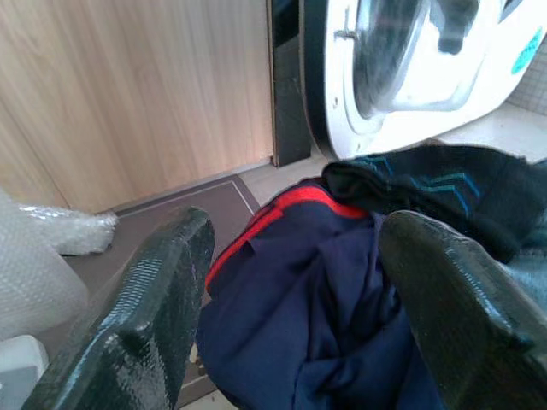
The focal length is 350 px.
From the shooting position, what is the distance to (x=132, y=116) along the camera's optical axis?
2.124 ft

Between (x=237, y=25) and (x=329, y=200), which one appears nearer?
(x=329, y=200)

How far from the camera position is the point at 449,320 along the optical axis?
6.8cm

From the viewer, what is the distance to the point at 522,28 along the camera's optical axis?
811 millimetres

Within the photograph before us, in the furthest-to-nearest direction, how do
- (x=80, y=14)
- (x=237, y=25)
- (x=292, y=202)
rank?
(x=237, y=25) > (x=80, y=14) > (x=292, y=202)

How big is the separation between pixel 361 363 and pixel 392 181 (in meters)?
0.16

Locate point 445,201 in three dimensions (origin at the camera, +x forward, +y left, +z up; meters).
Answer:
(0.272, -0.133, 0.000)

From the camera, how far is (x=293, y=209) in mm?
315

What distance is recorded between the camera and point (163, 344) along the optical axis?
0.06 m

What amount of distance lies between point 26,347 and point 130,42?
48.8 centimetres

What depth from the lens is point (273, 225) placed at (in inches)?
12.45

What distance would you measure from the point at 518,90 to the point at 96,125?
1129 mm

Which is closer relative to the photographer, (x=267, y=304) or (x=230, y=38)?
(x=267, y=304)

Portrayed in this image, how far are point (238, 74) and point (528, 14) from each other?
68.2 centimetres

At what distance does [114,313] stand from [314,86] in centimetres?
29.4

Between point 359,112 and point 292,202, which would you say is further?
point 359,112

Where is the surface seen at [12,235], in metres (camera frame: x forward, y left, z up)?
(0.473, 0.366, -0.048)

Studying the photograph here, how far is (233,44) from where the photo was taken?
661 millimetres

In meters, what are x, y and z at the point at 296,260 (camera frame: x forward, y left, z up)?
(0.267, -0.015, -0.046)

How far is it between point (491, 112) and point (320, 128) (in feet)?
3.01

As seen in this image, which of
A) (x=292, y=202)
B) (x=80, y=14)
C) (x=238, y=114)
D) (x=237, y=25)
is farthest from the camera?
(x=238, y=114)

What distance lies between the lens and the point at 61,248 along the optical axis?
622 millimetres

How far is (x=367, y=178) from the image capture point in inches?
12.80
